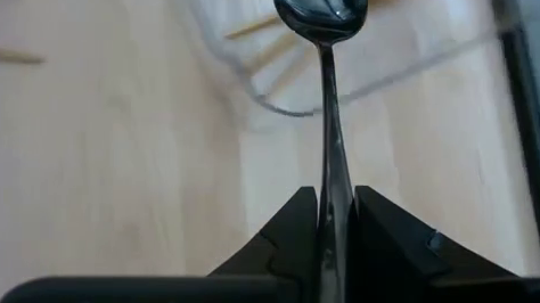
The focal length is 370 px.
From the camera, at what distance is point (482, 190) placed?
1.134ft

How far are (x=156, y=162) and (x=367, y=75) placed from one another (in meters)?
0.195

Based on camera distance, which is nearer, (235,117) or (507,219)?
(235,117)

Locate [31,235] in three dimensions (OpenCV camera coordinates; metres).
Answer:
(-0.151, 0.053, 0.246)

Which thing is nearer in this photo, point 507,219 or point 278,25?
point 278,25

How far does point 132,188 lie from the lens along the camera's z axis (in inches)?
10.42

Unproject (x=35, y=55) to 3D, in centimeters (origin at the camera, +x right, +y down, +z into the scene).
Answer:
(-15.9, -6.6, 25.9)

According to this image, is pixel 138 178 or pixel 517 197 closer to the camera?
pixel 138 178

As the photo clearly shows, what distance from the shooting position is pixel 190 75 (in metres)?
0.285

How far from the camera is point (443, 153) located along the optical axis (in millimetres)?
339

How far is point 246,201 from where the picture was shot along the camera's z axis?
28.5 cm

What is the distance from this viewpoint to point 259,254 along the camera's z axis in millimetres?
66

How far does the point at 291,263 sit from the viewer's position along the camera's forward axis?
6.2 centimetres

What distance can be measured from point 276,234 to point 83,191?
0.222 metres

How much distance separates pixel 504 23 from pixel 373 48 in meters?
0.177

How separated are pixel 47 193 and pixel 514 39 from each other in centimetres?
46.1

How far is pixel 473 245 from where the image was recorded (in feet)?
1.098
